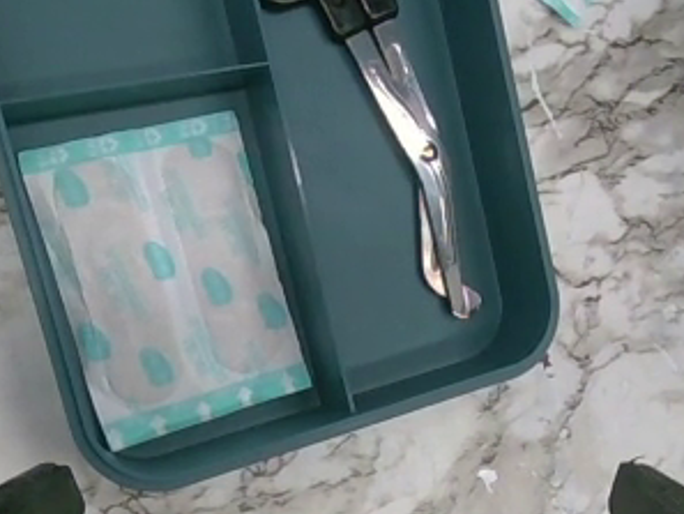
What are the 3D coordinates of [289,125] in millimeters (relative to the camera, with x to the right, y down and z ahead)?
(-16, -40, 292)

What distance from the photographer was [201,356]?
10.84 inches

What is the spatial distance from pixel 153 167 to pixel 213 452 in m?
0.086

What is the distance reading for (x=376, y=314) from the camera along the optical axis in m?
0.299

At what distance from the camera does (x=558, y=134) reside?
0.333 metres

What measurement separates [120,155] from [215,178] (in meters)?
0.028

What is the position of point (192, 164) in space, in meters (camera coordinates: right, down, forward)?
(-0.045, -0.027, 0.280)

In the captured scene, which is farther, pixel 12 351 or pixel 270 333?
pixel 270 333

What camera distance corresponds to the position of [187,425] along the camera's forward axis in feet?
0.895

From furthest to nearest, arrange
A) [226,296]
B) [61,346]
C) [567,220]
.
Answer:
1. [567,220]
2. [226,296]
3. [61,346]

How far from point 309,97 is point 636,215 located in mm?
136

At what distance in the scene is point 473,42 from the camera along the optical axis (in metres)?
0.303

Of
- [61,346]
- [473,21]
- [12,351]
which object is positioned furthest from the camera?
[473,21]

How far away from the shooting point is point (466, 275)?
12.25 inches

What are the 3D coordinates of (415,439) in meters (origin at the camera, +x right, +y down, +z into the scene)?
(0.025, 0.062, 0.303)

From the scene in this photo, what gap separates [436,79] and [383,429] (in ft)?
0.391

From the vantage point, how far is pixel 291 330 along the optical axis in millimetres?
287

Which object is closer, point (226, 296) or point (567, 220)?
point (226, 296)

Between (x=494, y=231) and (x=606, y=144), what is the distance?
64 mm

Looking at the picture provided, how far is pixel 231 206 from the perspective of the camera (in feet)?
0.930

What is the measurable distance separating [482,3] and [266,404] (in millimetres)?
144

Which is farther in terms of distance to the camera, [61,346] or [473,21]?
[473,21]

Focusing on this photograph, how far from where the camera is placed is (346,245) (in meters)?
0.296
